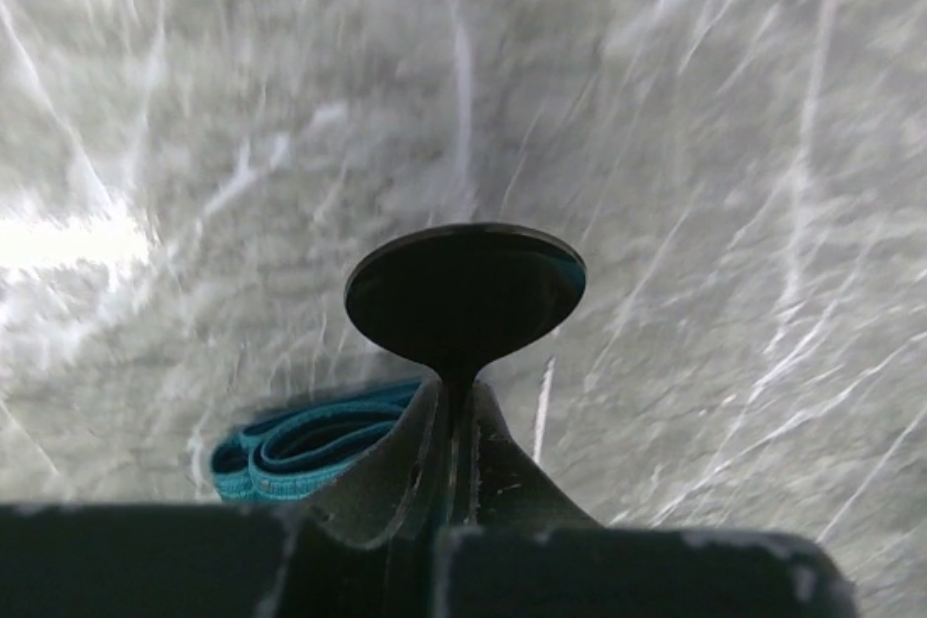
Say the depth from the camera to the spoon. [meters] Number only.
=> 0.117
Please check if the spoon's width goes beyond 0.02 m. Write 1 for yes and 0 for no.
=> 1
